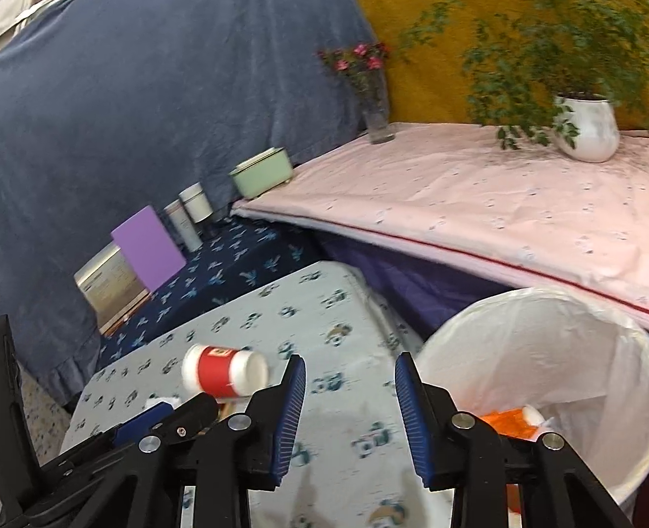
Determine whether point (205,275) or point (542,356) is closer to the camera.
Point (542,356).
how about the cup @ (224,370), is it farther than 500 mm from the camera
Write 1 for yes and 0 for no.
0
How far away from the viewer does point (361,349) sit?
About 335 mm.
How far away does point (337,433) sit from the point where this was shot?
About 253 mm.
Point (186,445): more than 100 mm from the lens or not? Write 1 for yes and 0 for no.
0
